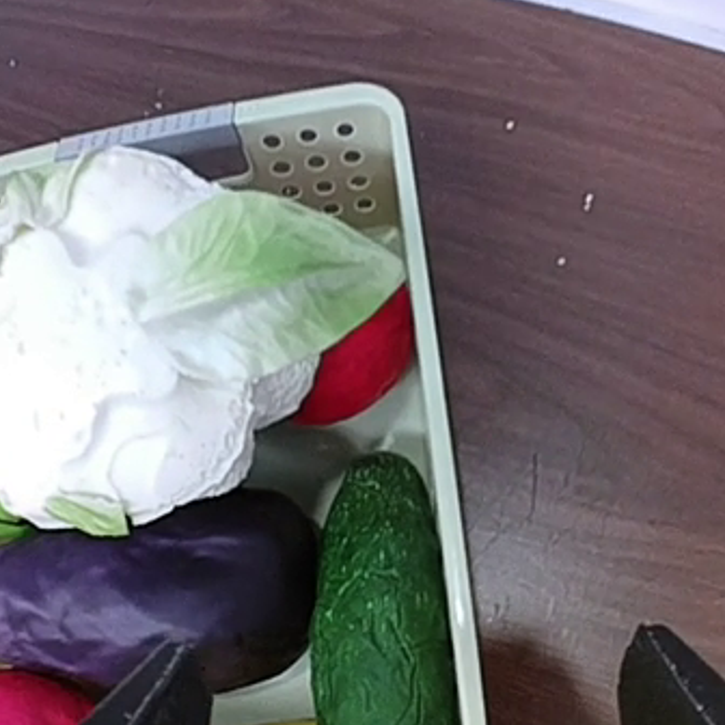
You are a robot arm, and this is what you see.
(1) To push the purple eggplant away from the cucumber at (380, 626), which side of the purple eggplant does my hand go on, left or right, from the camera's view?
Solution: Right.
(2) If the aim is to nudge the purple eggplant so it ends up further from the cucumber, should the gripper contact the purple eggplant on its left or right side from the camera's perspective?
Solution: Right.
